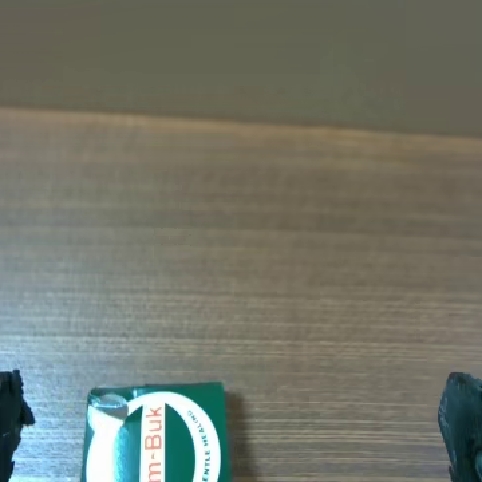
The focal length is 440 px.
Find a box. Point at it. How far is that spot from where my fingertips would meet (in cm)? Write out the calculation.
Where the fingertips would meet: at (230, 395), depth ≈ 9.5 cm
Box: at (155, 423), depth ≈ 19.0 cm
Forward = object depth - fingertip depth = 19.0 - 9.5 = 9.5 cm
Right of the fingertips ≈ -3.4 cm
Down from the fingertips ≈ 4.6 cm
Distance = sqrt(forward^2 + right^2 + down^2) = sqrt(9.5^2 + (-3.4)^2 + 4.6^2) = 11.1 cm
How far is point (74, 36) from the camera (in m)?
0.281
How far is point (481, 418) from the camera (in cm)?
8.0
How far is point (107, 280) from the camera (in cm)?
26.0
